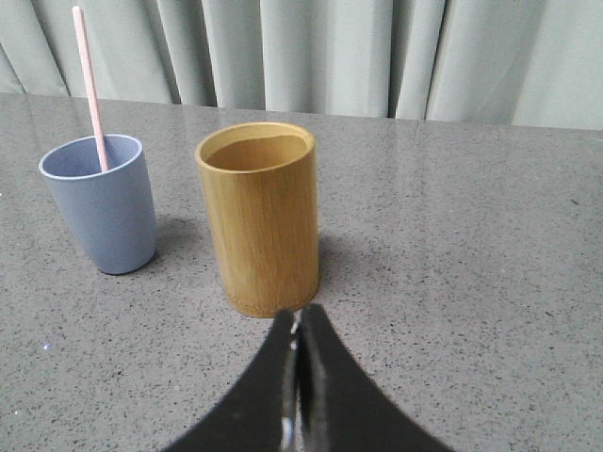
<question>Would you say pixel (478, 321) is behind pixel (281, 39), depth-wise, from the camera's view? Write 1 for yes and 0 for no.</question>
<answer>0</answer>
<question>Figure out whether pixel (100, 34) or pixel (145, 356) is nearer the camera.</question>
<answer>Pixel (145, 356)</answer>
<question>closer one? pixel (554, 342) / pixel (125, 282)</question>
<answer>Pixel (554, 342)</answer>
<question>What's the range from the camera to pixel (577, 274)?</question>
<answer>~38.2cm</answer>
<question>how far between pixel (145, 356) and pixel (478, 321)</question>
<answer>~24.3cm</answer>
